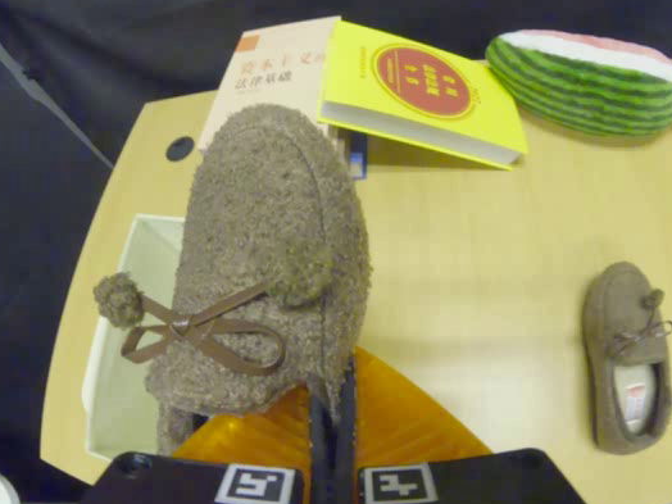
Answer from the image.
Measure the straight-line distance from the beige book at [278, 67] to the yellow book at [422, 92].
around 8.1 inches
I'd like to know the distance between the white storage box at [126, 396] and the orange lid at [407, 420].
around 12.6 inches
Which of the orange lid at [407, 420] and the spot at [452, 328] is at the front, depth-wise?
the orange lid at [407, 420]
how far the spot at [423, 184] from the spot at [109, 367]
around 16.9 inches
